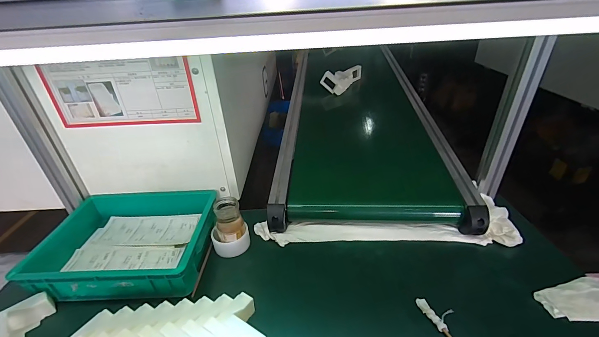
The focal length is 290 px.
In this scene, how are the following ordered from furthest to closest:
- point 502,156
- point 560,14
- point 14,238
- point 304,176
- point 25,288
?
point 14,238 → point 304,176 → point 502,156 → point 25,288 → point 560,14

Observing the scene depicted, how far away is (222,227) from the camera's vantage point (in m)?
0.634

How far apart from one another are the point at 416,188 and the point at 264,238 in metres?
0.453

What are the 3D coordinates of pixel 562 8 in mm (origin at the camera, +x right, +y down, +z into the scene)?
(460, -280, 499)

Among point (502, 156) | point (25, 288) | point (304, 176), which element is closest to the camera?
point (25, 288)

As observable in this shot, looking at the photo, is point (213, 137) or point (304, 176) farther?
point (304, 176)

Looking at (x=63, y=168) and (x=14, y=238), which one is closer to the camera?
(x=63, y=168)

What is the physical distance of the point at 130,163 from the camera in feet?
2.301

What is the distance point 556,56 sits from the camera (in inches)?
47.14

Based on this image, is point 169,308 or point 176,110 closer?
point 169,308

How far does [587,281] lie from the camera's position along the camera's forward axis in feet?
1.732

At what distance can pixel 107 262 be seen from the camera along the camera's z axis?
0.648 metres

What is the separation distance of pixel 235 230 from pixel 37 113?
500mm

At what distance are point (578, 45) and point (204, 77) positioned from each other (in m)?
1.380

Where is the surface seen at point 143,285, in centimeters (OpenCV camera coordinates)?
(-30.3, 22.8, 55.4)

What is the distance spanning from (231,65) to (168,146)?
0.265 metres

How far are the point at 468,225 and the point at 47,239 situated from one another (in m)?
0.927

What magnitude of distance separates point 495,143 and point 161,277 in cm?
77.0

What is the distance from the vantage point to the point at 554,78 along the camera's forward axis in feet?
4.206

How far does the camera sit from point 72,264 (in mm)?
644

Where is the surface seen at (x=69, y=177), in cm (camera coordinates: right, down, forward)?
(-56.6, 2.3, 70.2)

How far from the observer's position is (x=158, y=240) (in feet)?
2.282

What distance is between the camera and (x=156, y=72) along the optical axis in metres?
0.593
